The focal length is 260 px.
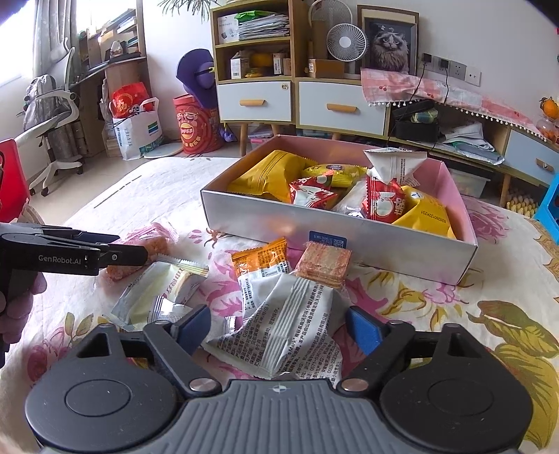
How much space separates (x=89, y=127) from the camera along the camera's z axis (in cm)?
161.4

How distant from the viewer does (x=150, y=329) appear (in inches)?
3.30

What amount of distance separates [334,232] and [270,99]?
1016 millimetres

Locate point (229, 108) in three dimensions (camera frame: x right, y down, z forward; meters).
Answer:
(-0.242, -0.652, 1.087)

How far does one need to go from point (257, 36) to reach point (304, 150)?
87.7 cm

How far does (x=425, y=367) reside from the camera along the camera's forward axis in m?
0.057

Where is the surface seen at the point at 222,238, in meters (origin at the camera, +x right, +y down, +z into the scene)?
(-0.060, -0.009, 0.261)

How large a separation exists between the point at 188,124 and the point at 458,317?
1.479 meters

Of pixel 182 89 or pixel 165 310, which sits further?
pixel 182 89

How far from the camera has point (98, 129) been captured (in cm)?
169.1

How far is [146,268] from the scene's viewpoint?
0.228 meters

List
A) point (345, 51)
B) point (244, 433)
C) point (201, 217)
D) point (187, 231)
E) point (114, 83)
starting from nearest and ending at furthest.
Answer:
1. point (244, 433)
2. point (187, 231)
3. point (201, 217)
4. point (345, 51)
5. point (114, 83)

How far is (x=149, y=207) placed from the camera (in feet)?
1.051

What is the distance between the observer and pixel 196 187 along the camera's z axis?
0.354 metres

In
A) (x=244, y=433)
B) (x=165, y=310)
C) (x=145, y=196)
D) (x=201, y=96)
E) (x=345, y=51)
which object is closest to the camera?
(x=244, y=433)

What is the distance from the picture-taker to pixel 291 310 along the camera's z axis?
126 millimetres

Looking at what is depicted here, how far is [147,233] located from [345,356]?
8.17 inches

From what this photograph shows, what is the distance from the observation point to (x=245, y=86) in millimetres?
992

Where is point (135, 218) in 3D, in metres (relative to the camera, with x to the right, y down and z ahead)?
(-0.191, -0.038, 0.303)

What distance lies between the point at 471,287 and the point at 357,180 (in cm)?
18.5

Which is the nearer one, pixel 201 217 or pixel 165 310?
pixel 165 310

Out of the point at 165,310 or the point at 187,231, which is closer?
the point at 165,310

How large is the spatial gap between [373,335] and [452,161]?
43.41 inches
